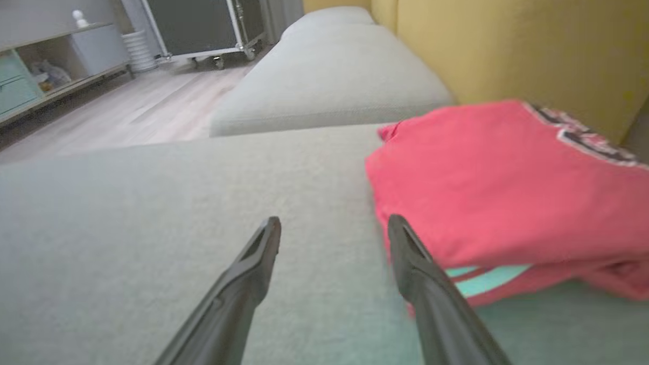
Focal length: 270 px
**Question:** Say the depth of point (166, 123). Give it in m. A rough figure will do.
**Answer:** 1.55 m.

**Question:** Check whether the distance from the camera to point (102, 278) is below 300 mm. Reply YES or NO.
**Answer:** YES.

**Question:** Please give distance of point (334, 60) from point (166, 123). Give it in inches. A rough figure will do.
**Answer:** 48 in.

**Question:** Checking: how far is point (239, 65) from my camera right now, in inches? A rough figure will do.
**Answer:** 100 in.

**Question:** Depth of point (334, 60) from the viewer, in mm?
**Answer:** 759 mm.

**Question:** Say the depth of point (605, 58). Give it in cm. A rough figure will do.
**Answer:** 41 cm.

